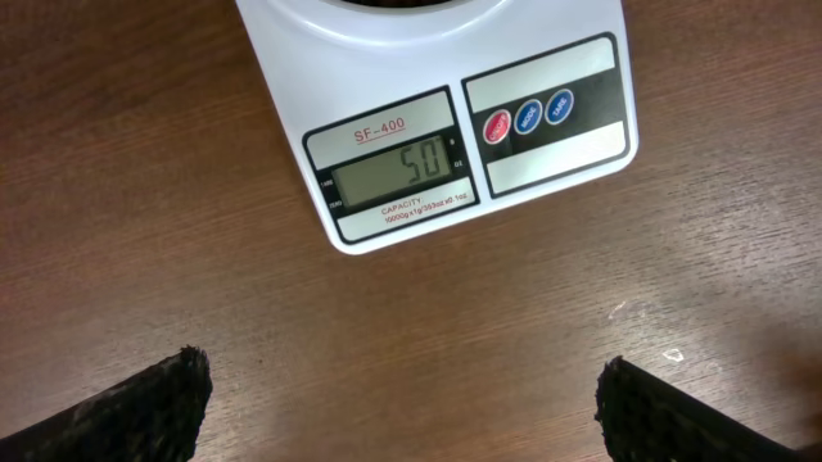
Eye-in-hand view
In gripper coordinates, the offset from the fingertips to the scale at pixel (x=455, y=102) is 0.019 m right, 0.043 m up and 0.117 m forward.
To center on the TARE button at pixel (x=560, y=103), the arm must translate right.
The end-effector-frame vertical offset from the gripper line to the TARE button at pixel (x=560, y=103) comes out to 0.042 m up.
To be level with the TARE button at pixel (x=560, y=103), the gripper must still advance 0.120 m.
